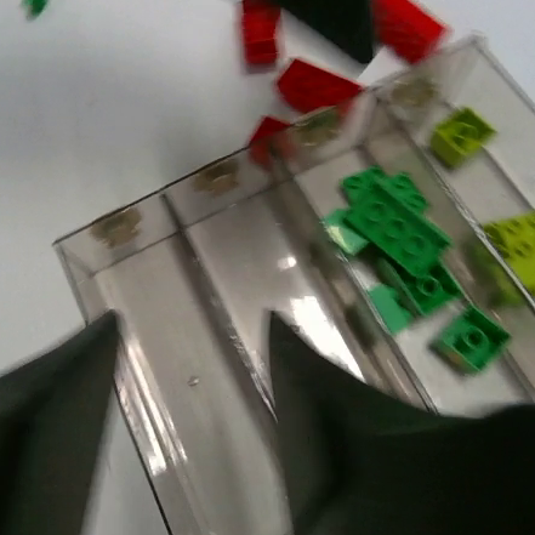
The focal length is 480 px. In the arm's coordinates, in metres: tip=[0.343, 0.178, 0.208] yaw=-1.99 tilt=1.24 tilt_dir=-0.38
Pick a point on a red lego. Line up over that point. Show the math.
Red lego: at (408, 30)
Where the gripper would land: (231, 387)
Offset right in the image ≈ 0.144 m
Offset up in the image ≈ 0.270 m
Image right, in the arm's axes = (cos(yaw), sin(yaw)) = (cos(-1.99), sin(-1.99)) = (-0.407, -0.913)
Image up, in the arm's axes = (-sin(yaw), cos(yaw)) = (0.913, -0.407)
Move = offset right · image right + offset up · image up = 0.144 · (-0.407, -0.913) + 0.270 · (0.913, -0.407) = (0.188, -0.241) m
Target = tip + move = (0.343, 0.178) + (0.188, -0.241) = (0.531, -0.063) m
Length of the move = √(0.188² + (-0.241)²) = 0.306 m
Lined up to begin with (within 0.02 m)? 0.306 ≥ 0.02, so no
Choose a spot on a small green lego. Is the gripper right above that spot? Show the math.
Small green lego: at (472, 340)
Where the gripper would land: (231, 387)
Offset right in the image ≈ 0.158 m
Offset up in the image ≈ 0.028 m
Image right, in the arm's axes = (cos(yaw), sin(yaw)) = (cos(-1.99), sin(-1.99)) = (-0.407, -0.913)
Image up, in the arm's axes = (-sin(yaw), cos(yaw)) = (0.913, -0.407)
Move = offset right · image right + offset up · image up = 0.158 · (-0.407, -0.913) + 0.028 · (0.913, -0.407) = (-0.039, -0.156) m
Target = tip + move = (0.343, 0.178) + (-0.039, -0.156) = (0.304, 0.022) m
Length of the move = √((-0.039)² + (-0.156)²) = 0.161 m
Lined up (within 0.02 m)? 0.161 ≥ 0.02, so no
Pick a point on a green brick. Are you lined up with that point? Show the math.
Green brick: at (413, 243)
Where the gripper would land: (231, 387)
Offset right in the image ≈ 0.121 m
Offset up in the image ≈ 0.086 m
Image right, in the arm's axes = (cos(yaw), sin(yaw)) = (cos(-1.99), sin(-1.99)) = (-0.407, -0.913)
Image up, in the arm's axes = (-sin(yaw), cos(yaw)) = (0.913, -0.407)
Move = offset right · image right + offset up · image up = 0.121 · (-0.407, -0.913) + 0.086 · (0.913, -0.407) = (0.029, -0.145) m
Target = tip + move = (0.343, 0.178) + (0.029, -0.145) = (0.372, 0.033) m
Length of the move = √(0.029² + (-0.145)²) = 0.148 m
Lined up (within 0.02 m)? 0.148 ≥ 0.02, so no
